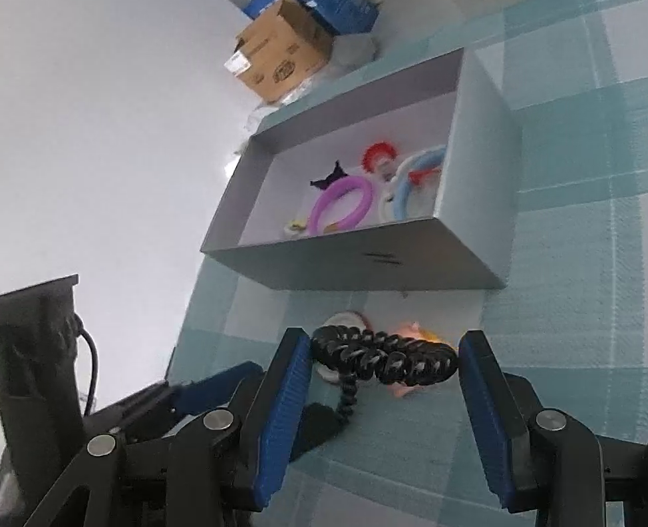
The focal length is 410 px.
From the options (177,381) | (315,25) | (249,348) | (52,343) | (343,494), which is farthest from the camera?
(315,25)

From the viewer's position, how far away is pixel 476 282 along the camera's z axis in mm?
174

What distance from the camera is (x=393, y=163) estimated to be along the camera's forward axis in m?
0.251

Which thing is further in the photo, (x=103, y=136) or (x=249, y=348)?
(x=103, y=136)

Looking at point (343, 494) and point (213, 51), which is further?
point (213, 51)

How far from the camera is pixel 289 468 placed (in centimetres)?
21.6

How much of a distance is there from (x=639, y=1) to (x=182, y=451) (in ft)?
1.015

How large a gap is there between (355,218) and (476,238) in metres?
0.105

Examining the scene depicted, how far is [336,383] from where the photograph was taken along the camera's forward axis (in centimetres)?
21.9

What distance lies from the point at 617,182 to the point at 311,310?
0.189 m

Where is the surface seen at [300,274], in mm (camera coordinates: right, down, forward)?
(-14, 6, 239)

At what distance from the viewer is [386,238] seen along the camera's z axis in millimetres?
161

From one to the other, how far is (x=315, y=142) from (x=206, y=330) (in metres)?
0.184

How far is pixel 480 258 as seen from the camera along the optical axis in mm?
153

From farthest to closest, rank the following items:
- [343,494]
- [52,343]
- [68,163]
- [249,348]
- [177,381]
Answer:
[68,163] → [177,381] → [249,348] → [343,494] → [52,343]

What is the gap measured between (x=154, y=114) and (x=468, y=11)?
981 millimetres

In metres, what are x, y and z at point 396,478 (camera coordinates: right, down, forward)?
(0.030, 0.099, 0.168)

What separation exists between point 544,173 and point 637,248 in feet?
0.212

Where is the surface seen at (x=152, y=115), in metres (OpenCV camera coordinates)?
(-0.522, -0.419, 1.082)

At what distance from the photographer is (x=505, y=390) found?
81mm

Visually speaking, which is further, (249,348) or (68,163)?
(68,163)

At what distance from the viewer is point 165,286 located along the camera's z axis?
1.134m

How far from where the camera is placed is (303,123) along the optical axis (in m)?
0.262
